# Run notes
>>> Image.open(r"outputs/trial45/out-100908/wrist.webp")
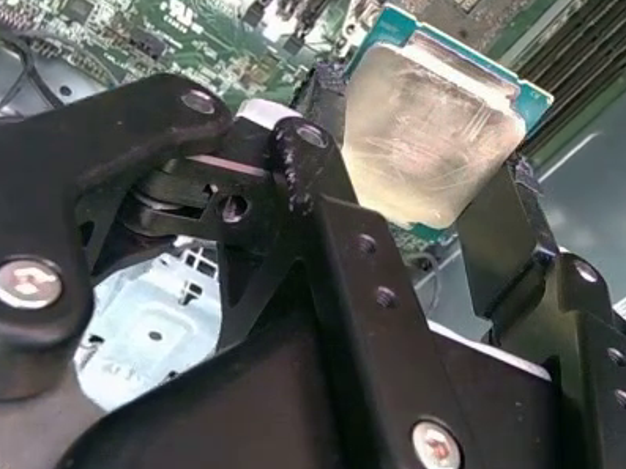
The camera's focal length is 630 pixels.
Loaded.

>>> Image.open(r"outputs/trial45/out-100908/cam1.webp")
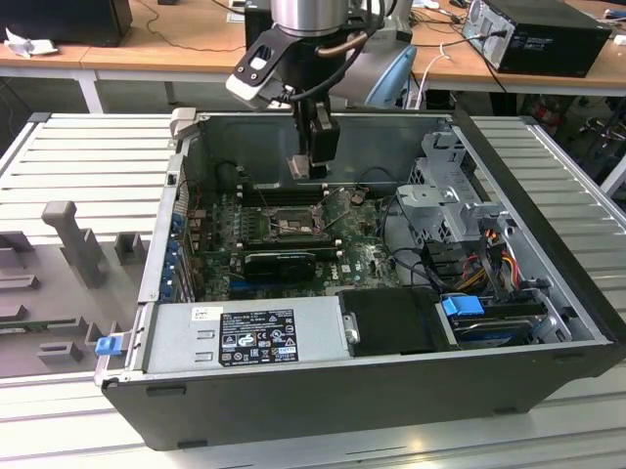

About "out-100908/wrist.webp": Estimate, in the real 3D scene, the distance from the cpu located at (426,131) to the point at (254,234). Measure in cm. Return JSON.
{"value_cm": 5.3}

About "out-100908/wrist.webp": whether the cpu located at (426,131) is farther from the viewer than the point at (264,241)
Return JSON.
{"value": true}

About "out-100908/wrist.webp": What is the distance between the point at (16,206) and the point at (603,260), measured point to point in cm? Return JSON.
{"value_cm": 22.7}

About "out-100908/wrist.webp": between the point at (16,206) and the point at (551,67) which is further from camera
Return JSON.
{"value": "point at (551,67)"}

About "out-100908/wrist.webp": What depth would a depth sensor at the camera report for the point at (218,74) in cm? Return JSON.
{"value_cm": 29.4}

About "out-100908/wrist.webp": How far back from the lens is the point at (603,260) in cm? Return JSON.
{"value_cm": 24.2}

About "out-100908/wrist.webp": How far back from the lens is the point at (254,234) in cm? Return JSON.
{"value_cm": 11.0}

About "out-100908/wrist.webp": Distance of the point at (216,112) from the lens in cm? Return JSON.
{"value_cm": 10.6}

